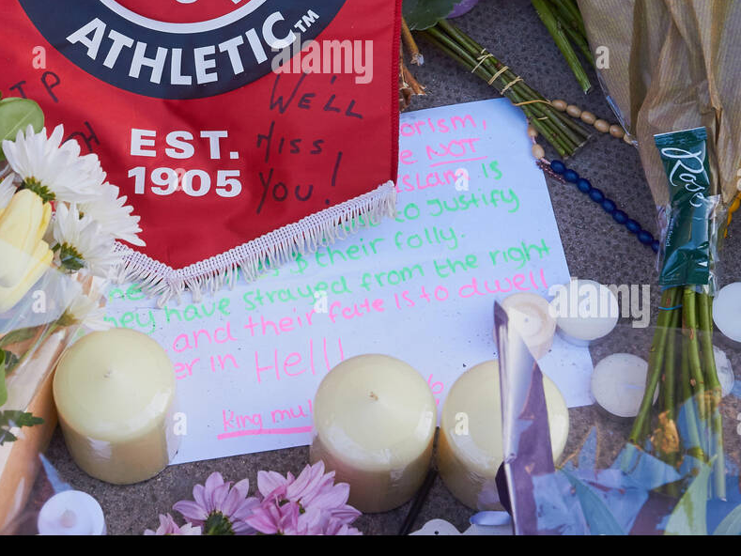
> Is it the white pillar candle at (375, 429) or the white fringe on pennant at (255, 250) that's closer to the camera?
white pillar candle
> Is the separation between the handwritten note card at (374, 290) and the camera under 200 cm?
yes
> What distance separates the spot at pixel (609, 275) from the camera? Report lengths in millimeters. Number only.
937
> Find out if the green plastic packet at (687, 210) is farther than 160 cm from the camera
no
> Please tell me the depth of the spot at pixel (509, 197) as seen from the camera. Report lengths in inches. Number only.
37.9
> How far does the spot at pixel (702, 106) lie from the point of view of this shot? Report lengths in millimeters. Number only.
916
